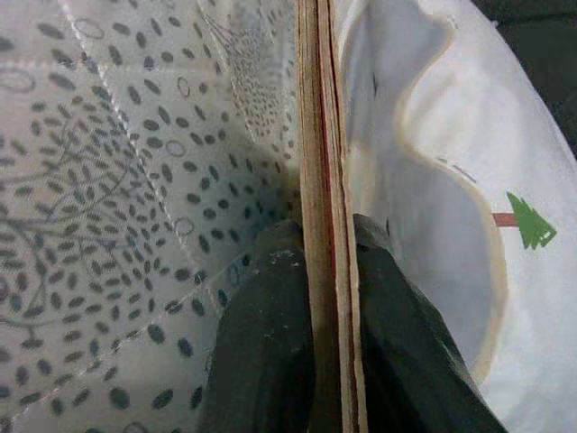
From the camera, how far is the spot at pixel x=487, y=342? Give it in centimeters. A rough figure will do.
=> It's roughly 21 cm from the lens.
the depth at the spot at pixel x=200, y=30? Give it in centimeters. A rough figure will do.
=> Looks like 18 cm.
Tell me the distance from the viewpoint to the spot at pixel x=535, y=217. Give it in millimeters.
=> The depth is 228 mm.
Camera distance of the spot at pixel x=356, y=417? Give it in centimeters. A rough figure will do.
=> 6 cm or so.
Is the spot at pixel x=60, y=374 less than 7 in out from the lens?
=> yes
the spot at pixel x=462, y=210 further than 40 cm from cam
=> no
